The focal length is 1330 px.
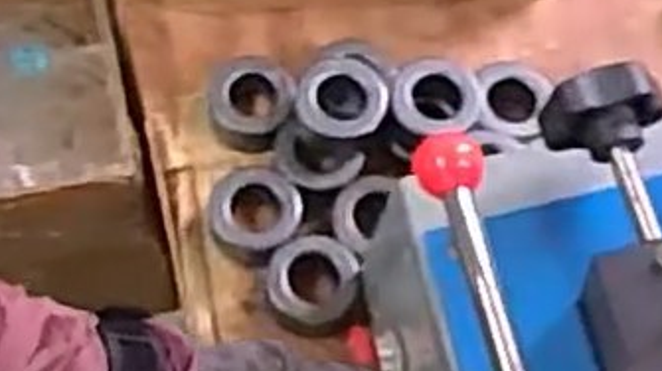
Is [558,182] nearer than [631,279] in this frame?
No

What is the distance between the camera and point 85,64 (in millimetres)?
1243

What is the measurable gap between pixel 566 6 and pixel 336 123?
231mm

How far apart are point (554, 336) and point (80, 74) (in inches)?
25.47

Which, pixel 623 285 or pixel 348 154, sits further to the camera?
pixel 348 154

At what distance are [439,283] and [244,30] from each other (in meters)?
0.339

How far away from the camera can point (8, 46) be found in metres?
1.249

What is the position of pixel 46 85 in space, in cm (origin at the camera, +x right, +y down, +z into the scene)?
(-26.6, -9.3, 123.0)

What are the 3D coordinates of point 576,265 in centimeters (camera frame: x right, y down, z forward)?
(12.6, 4.1, 71.1)

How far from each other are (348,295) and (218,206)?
0.103 metres

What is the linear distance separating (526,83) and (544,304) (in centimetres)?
27.5

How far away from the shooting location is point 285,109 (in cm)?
91.9

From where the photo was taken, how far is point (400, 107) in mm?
902

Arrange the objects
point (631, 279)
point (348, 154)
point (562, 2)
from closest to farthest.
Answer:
point (631, 279) < point (348, 154) < point (562, 2)

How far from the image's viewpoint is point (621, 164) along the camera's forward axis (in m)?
0.686

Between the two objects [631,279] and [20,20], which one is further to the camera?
[20,20]

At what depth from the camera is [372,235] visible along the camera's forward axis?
2.921ft

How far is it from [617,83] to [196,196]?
0.353m

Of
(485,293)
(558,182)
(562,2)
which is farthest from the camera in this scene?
(562,2)

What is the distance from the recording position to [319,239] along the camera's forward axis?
891 millimetres

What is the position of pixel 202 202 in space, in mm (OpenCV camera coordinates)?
(-90, 12, 937)

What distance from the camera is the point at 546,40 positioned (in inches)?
39.58

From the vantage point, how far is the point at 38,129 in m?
1.197
